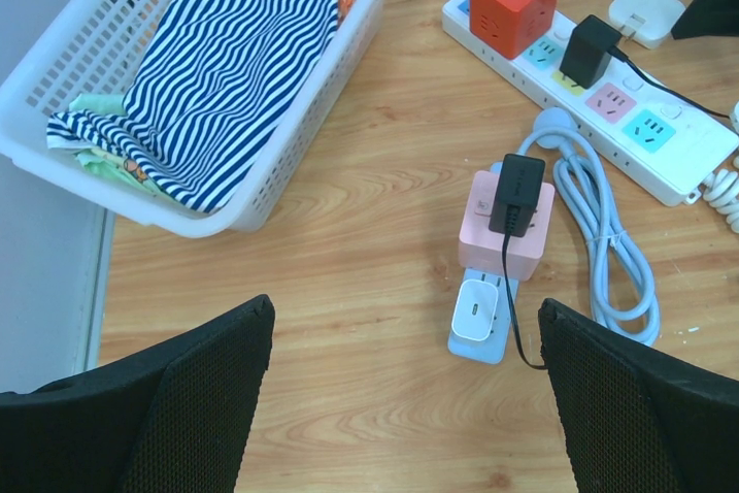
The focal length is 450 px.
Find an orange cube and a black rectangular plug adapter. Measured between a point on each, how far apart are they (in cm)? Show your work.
Orange cube: at (511, 21), depth ≈ 38.3 cm
Black rectangular plug adapter: at (521, 178), depth ≈ 27.1 cm
Difference in the image plane ≈ 15.7 cm
Depth difference = 38.3 - 27.1 = 11.2 cm
Distance = sqrt(difference in the image plane^2 + depth difference^2) = sqrt(15.7^2 + 11.2^2) = 19.3 cm
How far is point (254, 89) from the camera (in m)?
0.413
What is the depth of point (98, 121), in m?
0.402
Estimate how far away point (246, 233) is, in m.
0.430
